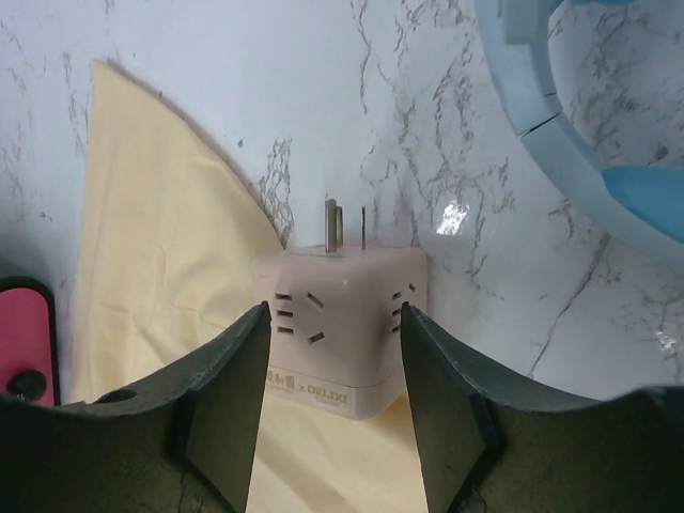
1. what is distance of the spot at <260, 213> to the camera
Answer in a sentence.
Its depth is about 233 mm.
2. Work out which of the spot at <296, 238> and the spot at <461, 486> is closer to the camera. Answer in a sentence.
The spot at <461, 486> is nearer.
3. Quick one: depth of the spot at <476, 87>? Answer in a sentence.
I'd say 162 mm.
